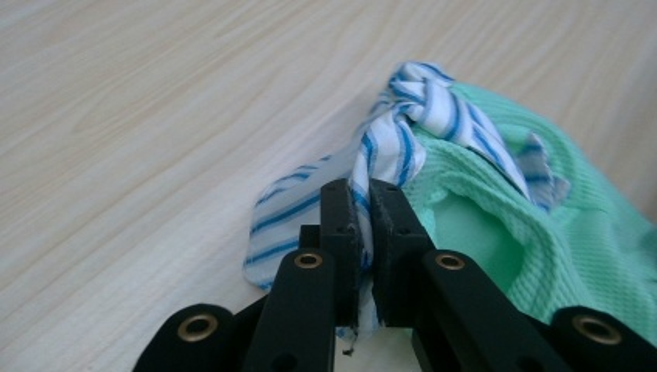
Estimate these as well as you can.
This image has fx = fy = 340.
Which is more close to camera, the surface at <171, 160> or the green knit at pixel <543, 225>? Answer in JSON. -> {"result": "green knit at pixel <543, 225>"}
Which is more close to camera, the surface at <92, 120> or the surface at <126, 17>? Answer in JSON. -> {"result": "surface at <92, 120>"}
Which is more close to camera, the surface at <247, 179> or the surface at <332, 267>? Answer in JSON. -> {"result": "surface at <332, 267>"}
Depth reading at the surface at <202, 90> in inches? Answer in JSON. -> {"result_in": 7.8}
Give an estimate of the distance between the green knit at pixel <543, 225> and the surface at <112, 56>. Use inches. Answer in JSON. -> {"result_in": 9.6}
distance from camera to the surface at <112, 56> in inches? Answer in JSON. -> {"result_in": 8.0}
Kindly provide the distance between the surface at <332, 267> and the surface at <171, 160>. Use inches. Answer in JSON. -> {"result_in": 5.5}
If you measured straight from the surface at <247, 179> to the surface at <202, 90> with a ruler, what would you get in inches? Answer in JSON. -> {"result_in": 2.6}
